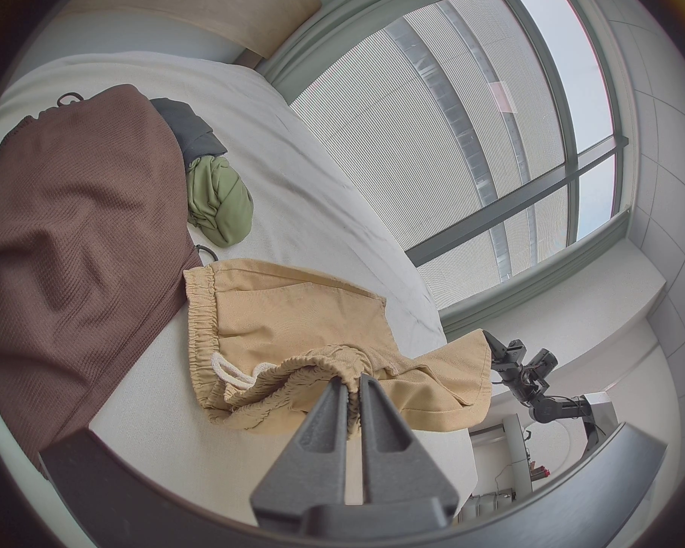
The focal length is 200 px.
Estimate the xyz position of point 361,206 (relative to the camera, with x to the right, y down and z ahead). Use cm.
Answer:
(9.6, -33.8, 94.3)

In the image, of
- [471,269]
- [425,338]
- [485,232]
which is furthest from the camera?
[471,269]

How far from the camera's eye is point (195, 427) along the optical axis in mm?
117

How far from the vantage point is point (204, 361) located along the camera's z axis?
14.1 cm

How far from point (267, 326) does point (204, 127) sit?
0.945 ft

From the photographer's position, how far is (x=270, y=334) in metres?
0.20

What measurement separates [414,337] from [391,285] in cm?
20.7

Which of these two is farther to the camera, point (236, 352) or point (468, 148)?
point (468, 148)

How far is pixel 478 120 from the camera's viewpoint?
0.84 metres

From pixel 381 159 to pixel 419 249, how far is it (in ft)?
2.45

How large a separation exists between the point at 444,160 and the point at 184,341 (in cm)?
143.7

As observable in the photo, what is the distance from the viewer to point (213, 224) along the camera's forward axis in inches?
8.46

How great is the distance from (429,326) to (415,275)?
17.18 inches

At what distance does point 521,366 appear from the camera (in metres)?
0.32

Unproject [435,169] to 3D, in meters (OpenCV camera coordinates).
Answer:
(0.594, -0.679, 1.090)

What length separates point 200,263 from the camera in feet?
0.63

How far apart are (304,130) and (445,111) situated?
2.715 ft

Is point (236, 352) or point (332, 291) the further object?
point (332, 291)

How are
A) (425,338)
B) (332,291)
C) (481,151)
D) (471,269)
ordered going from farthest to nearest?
(471,269), (481,151), (425,338), (332,291)

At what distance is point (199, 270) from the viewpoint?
0.17 metres

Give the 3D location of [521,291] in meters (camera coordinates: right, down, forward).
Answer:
(1.769, 0.174, 1.490)

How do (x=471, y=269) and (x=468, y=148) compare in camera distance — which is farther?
(x=471, y=269)

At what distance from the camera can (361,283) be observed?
1.668ft
